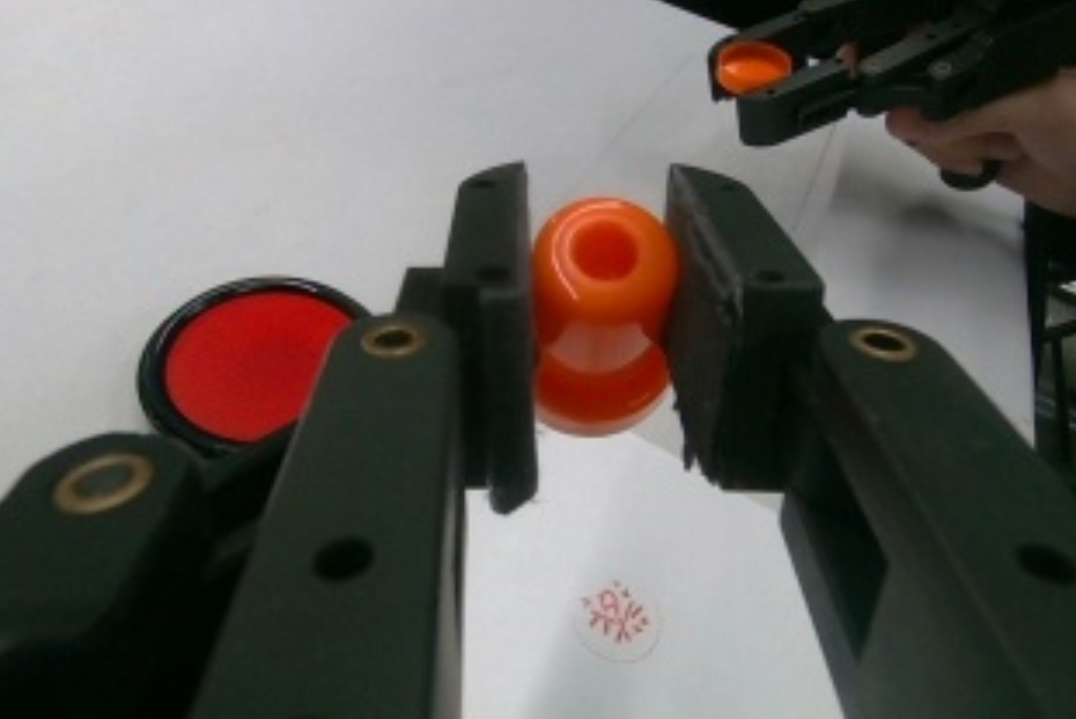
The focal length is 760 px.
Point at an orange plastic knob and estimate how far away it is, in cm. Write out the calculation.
Location: (602, 258)
Opposite edges: (603, 199), (603, 432)
Apparent size = 432 - 199 = 233 px
Actual size ~ 3.3 cm
Distance = focal length * actual size / apparent size = 760 * 3.3 / 233 = 10.8 cm
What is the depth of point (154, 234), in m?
0.256
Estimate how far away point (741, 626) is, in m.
0.199
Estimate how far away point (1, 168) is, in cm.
26.4
